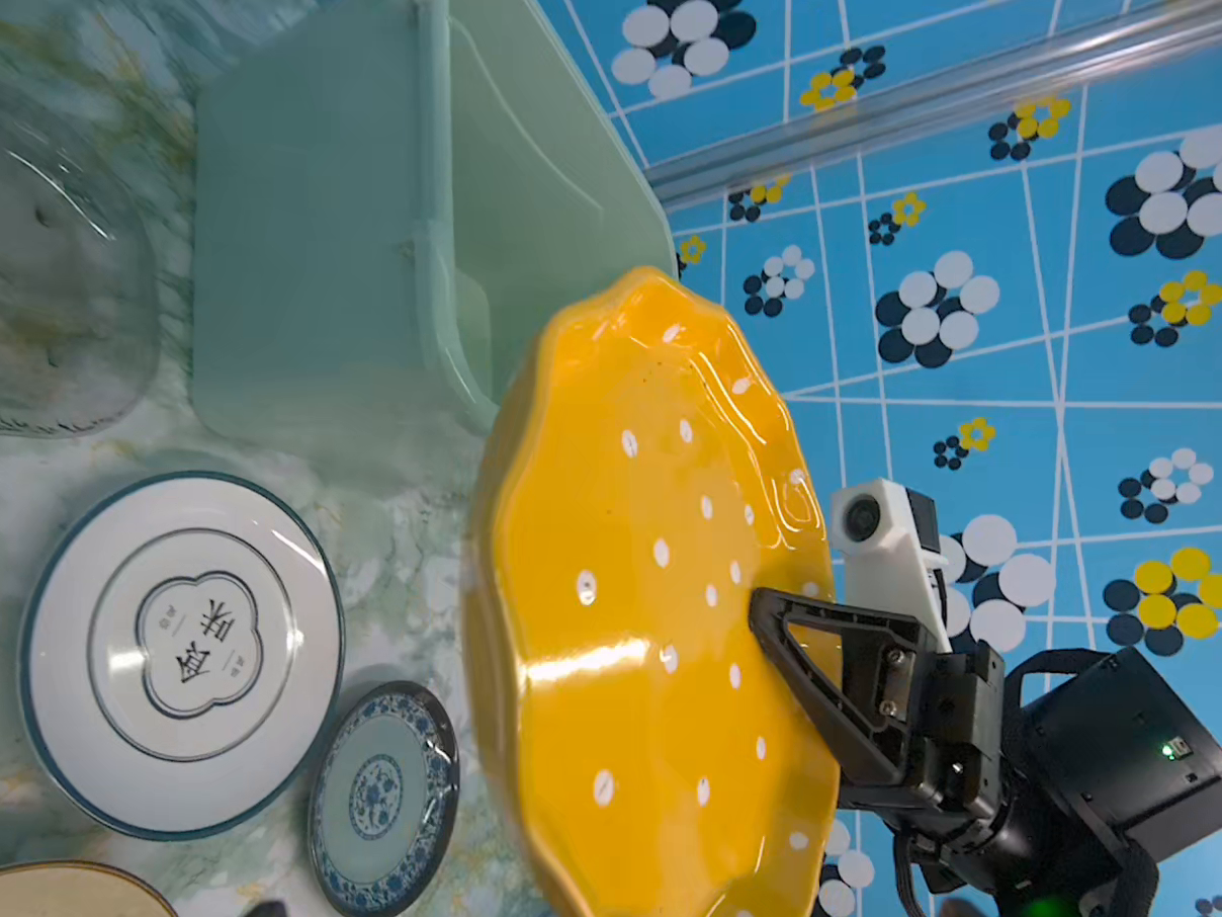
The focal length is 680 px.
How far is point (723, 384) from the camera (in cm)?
24.9
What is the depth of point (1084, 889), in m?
0.29
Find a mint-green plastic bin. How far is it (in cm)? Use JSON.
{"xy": [421, 190], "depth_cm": 29.4}
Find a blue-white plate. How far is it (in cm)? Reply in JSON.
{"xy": [387, 780], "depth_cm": 51.4}
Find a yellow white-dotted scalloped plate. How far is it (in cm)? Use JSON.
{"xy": [643, 506], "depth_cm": 21.3}
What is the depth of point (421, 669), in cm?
56.7
